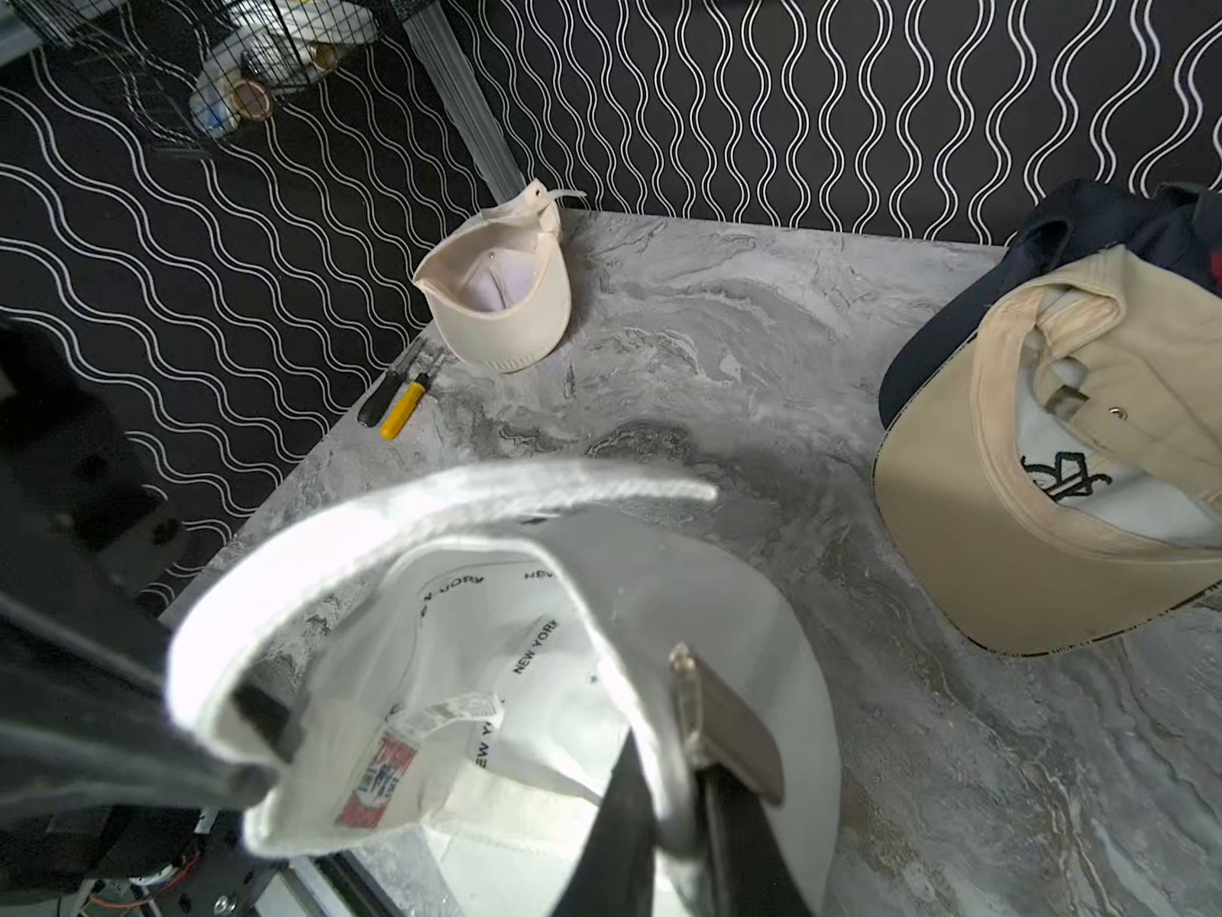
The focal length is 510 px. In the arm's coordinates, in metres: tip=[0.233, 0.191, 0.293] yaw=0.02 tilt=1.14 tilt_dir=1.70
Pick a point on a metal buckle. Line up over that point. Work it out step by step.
Metal buckle: pixel (719, 726)
Going straight down, the gripper lands at: (687, 741)
Error right in the image ≈ 0.009 m
Error up in the image ≈ -0.002 m
Image right, in the arm's axes = (cos(yaw), sin(yaw)) = (cos(0.02), sin(0.02)) = (1.000, 0.020)
Image up, in the arm's axes = (-sin(yaw), cos(yaw)) = (-0.020, 1.000)
Move = error right × image right + error up × image up = 0.009 × (1.000, 0.020) + (-0.002) × (-0.020, 1.000) = (0.009, -0.002) m
New position = tip + move = (0.233, 0.191) + (0.009, -0.002) = (0.242, 0.189) m
Distance to move = √(0.009² + (-0.002)²) = 0.009 m
Lined up before the move (within 0.02 m)? 0.009 < 0.02, so yes
